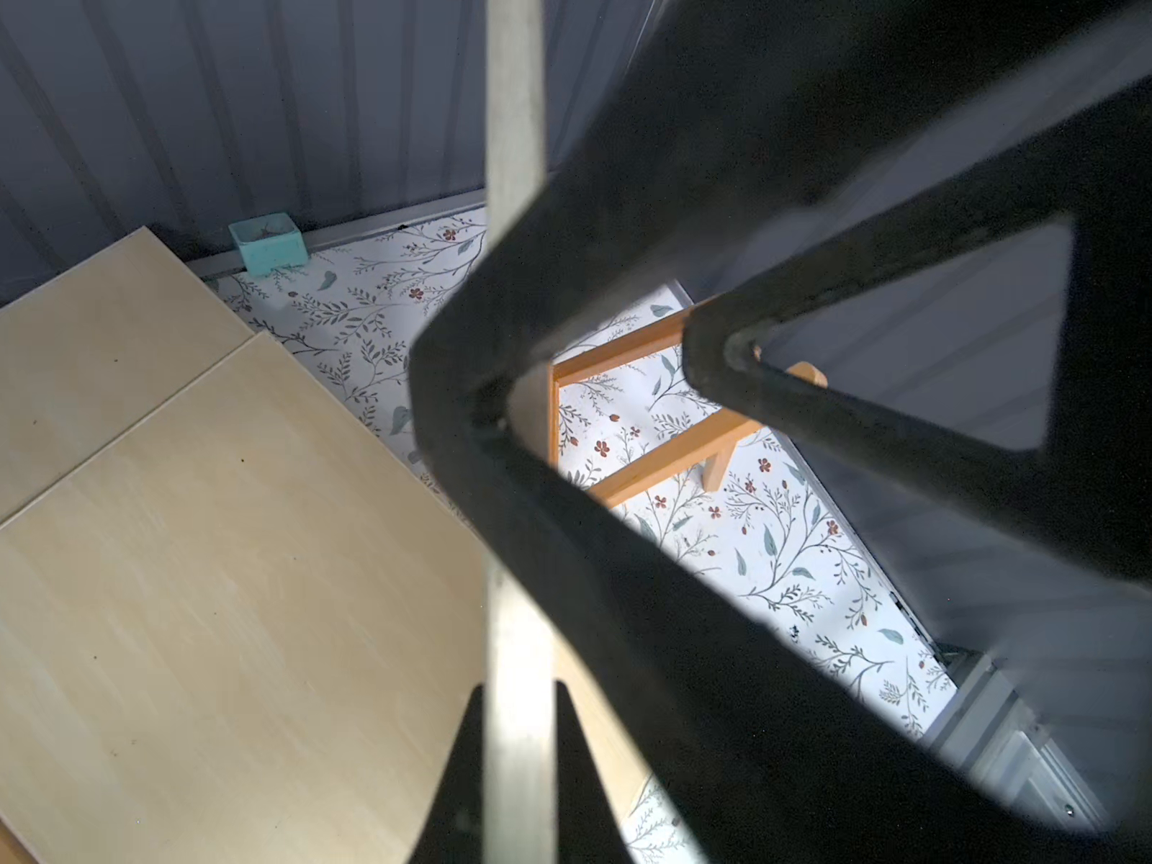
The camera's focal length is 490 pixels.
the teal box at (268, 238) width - 2 inches.
